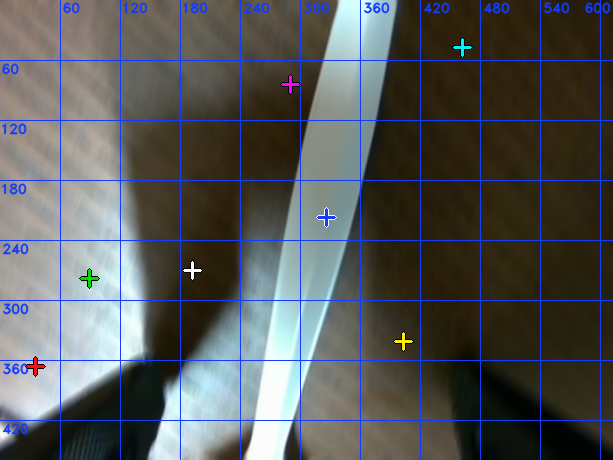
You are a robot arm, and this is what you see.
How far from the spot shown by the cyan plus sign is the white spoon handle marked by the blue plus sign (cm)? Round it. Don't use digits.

four centimetres

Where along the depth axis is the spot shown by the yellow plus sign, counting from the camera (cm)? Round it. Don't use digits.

nine centimetres

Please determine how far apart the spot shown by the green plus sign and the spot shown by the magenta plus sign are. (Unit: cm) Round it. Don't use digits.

six centimetres

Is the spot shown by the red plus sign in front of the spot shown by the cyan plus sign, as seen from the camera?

no

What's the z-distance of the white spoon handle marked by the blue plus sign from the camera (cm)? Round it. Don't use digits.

eight centimetres

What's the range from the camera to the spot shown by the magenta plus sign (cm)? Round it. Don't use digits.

seven centimetres

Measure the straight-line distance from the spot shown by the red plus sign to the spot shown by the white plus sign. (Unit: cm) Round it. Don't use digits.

five centimetres

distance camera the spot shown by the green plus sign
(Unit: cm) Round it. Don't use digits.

nine centimetres

